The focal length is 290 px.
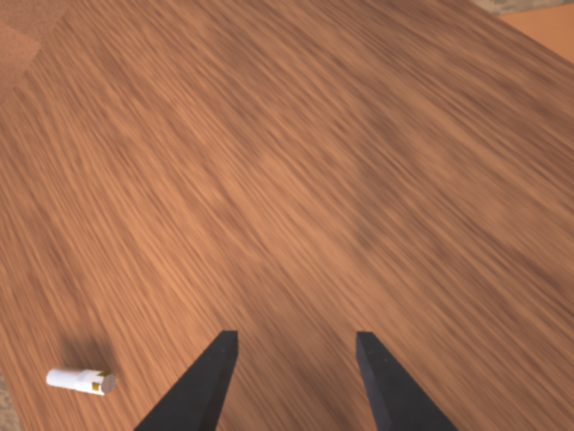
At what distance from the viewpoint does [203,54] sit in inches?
6.86

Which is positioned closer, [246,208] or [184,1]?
[246,208]

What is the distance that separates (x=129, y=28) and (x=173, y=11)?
0.119 feet

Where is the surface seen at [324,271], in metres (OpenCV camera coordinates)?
(0.018, 0.026, 0.136)

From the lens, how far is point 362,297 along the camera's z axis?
0.423 feet

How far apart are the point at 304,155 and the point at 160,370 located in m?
0.140

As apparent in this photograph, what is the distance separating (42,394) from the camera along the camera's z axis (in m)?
0.195

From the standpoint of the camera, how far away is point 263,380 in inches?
5.58

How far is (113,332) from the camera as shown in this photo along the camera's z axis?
179 millimetres

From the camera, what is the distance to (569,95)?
109 mm

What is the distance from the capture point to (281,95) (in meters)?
0.153

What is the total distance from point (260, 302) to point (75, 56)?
220 mm

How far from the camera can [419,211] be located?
0.407ft

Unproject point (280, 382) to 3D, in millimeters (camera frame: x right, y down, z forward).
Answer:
(-3, 79, 139)

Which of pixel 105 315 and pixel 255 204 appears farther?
pixel 105 315

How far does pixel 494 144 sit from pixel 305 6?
0.115 meters
